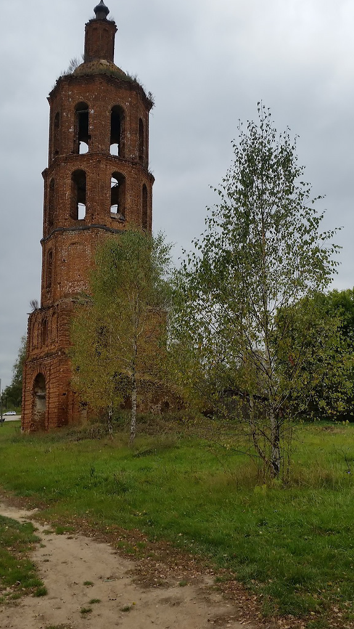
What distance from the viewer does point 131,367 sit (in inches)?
827

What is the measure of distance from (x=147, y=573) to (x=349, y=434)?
50.8ft

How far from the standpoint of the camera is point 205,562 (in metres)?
7.72

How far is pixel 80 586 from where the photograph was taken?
7.29 metres

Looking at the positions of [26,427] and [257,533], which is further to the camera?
[26,427]

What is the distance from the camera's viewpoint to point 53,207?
31494 millimetres

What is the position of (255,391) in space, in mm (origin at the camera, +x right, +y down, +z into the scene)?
(1788, 1756, 11836)

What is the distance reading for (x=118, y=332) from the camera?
21.9m

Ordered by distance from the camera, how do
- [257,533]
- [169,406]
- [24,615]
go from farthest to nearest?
[169,406] → [257,533] → [24,615]

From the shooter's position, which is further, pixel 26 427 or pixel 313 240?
pixel 26 427

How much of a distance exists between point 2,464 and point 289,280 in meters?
12.7

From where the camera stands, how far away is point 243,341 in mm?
11534

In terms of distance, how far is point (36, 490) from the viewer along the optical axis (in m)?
13.9

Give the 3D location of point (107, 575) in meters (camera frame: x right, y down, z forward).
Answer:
(-1.06, 3.93, 7.73)

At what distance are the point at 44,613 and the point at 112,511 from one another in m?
4.57

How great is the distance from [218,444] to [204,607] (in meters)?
10.2

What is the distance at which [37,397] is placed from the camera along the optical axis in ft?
97.2

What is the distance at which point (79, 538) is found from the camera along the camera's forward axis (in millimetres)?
9638

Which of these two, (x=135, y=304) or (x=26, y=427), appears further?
(x=26, y=427)

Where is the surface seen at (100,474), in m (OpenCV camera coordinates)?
(-2.10, 4.38, 14.13)

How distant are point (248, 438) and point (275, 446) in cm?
108

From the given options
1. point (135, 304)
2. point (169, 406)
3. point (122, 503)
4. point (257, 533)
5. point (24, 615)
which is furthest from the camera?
point (169, 406)

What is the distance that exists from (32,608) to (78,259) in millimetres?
23906
